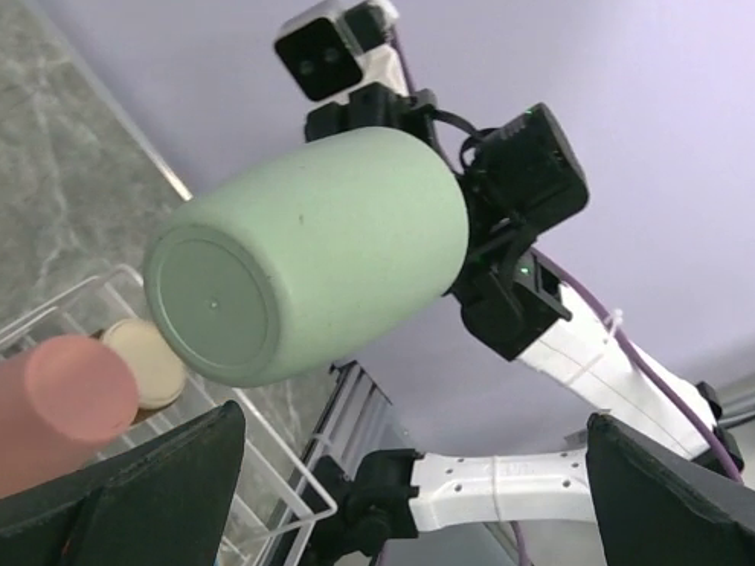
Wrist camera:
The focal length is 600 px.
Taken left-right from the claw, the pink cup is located 189 mm left.
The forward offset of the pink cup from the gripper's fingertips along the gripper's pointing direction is 71 mm.
